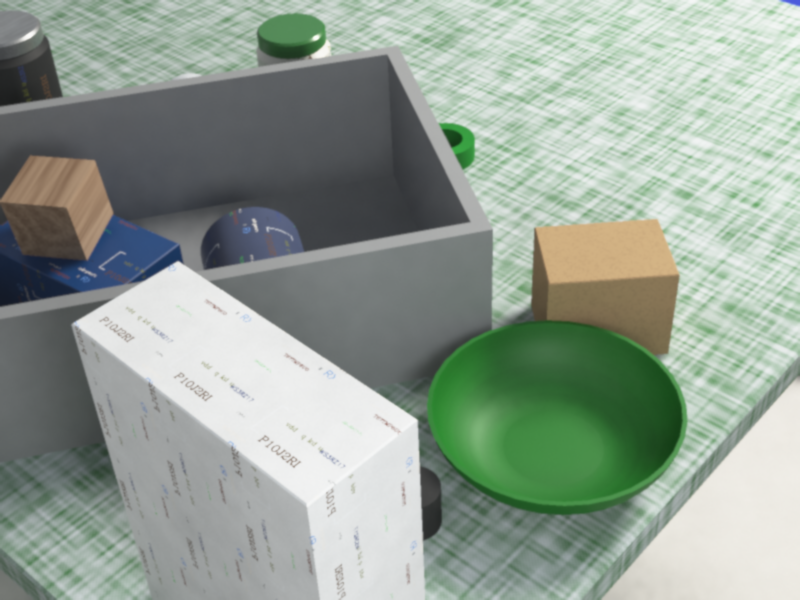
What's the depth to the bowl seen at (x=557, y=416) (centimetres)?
Approximately 79.0 cm.
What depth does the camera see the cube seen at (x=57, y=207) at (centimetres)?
I'd estimate 80.1 cm.
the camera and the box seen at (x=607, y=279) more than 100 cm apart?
no
